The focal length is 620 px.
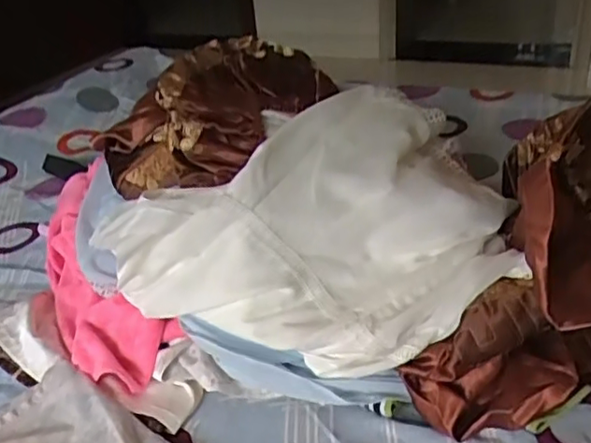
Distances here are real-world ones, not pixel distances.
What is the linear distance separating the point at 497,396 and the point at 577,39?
2.44m

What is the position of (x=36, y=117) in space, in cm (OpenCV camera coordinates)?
(-50.4, -20.3, 119.8)

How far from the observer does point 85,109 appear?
1240mm

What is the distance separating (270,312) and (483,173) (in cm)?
51.4

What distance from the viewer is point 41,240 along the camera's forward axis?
87.6 cm

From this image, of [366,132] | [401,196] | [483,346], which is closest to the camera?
[483,346]

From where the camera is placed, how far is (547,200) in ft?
1.77

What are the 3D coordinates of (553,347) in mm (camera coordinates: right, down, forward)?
(237, 116, 585)

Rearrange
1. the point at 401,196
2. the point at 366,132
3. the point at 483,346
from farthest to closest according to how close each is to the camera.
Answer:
the point at 366,132 → the point at 401,196 → the point at 483,346

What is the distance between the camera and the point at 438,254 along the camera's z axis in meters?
0.66

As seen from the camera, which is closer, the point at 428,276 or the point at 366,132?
the point at 428,276

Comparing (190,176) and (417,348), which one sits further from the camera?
(190,176)

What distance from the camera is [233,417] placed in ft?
2.06

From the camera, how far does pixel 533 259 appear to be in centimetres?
54.9

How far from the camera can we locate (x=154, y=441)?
59.0 centimetres

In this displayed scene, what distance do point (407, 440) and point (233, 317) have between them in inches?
7.91

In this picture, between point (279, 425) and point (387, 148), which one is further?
point (387, 148)

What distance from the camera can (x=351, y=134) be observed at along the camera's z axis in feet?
2.34

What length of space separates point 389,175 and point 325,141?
0.265ft

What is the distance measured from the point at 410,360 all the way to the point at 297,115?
0.29m

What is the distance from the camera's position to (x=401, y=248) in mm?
660

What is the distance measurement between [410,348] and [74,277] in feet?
1.43

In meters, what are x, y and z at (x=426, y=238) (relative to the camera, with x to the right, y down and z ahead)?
(0.138, 0.018, 0.662)
